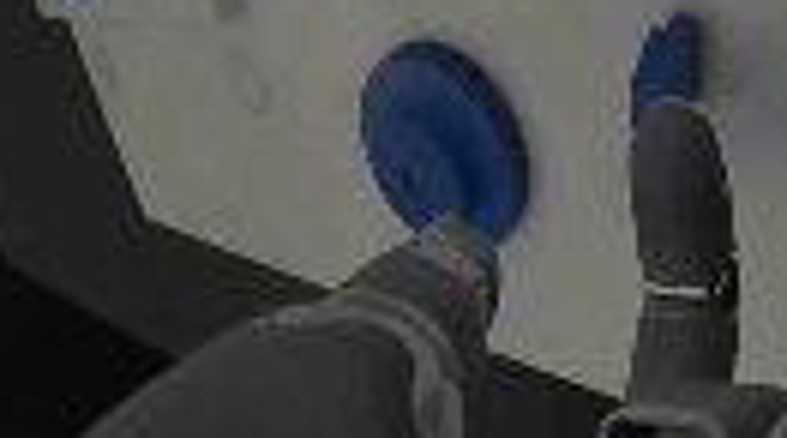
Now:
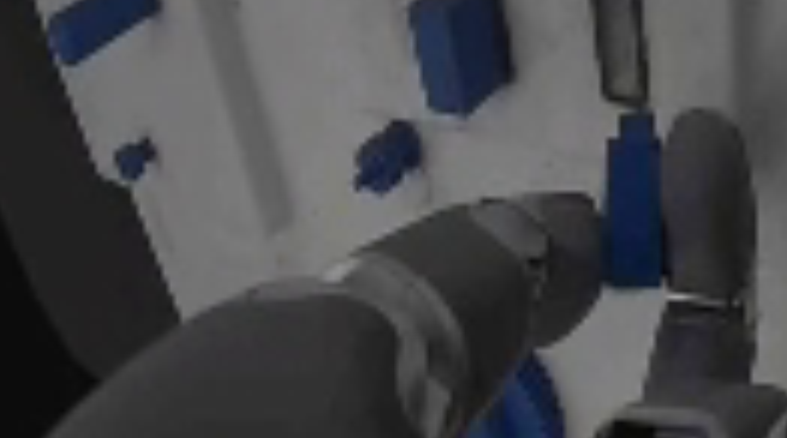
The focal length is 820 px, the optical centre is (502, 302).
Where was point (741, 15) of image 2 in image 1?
out of view
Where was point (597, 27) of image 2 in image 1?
out of view
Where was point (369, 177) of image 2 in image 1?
out of view
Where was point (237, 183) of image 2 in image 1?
out of view
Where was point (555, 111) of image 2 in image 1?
out of view
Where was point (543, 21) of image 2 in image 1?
out of view
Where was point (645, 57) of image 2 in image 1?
out of view
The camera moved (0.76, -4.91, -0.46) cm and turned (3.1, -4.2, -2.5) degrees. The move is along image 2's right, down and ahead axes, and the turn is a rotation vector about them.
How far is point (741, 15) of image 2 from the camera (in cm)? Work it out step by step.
In image 1: out of view, so can't triangulate
Depth ≈ 13.9 cm
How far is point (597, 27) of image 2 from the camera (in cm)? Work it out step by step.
In image 1: out of view, so can't triangulate
Depth ≈ 15.7 cm
